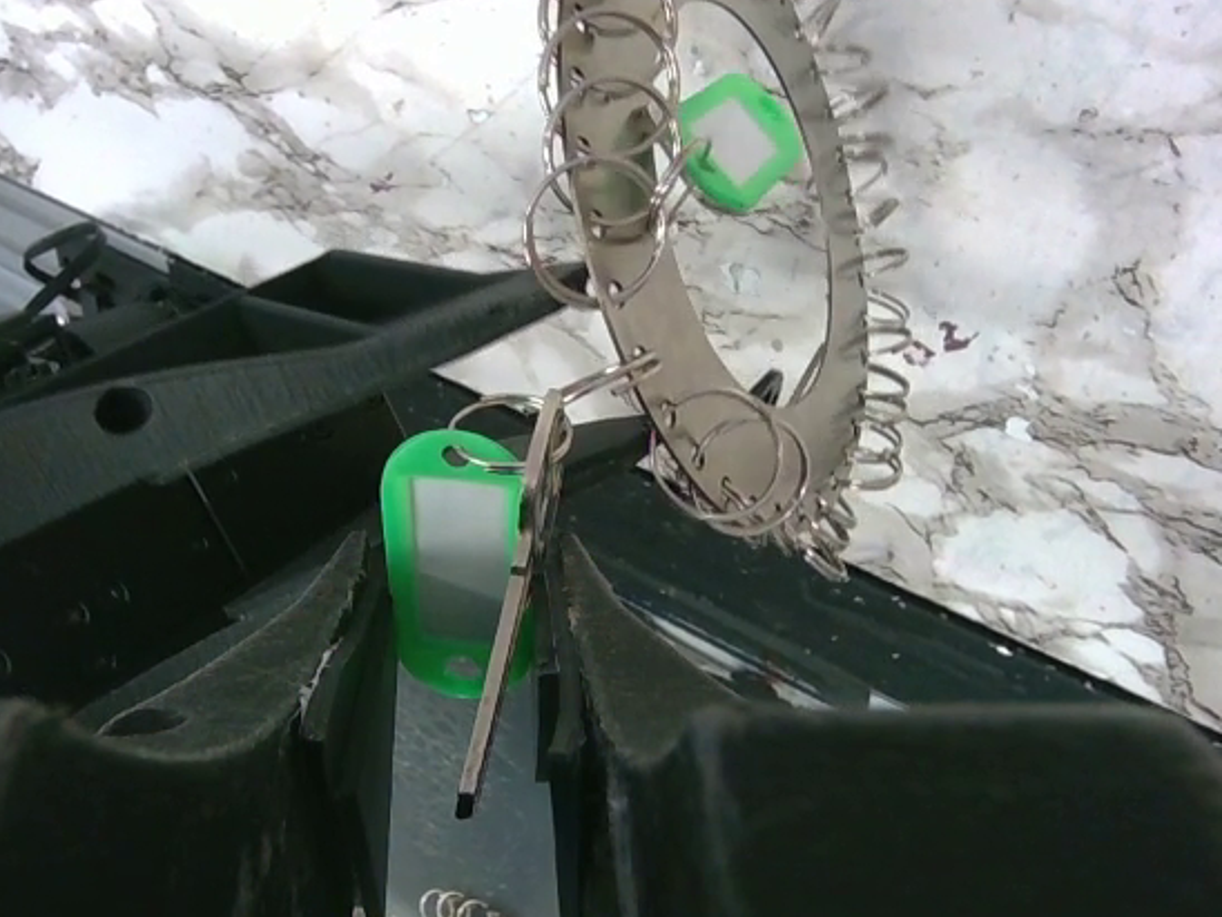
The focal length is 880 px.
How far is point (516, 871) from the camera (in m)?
0.536
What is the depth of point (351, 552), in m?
0.129
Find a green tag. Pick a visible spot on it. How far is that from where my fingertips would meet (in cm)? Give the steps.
Where the fingertips would meet: at (480, 551), depth ≈ 14.9 cm
Green tag: at (447, 509), depth ≈ 12.1 cm
Ahead = object depth - fingertip depth = 12.1 - 14.9 = -2.8 cm
Right of the fingertips ≈ -0.4 cm
Down from the fingertips ≈ -0.9 cm
Distance = √(ahead² + right² + down²) = √((-2.8)² + (-0.4)² + (-0.9)²) = 3.0 cm
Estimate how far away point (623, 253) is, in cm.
14.6
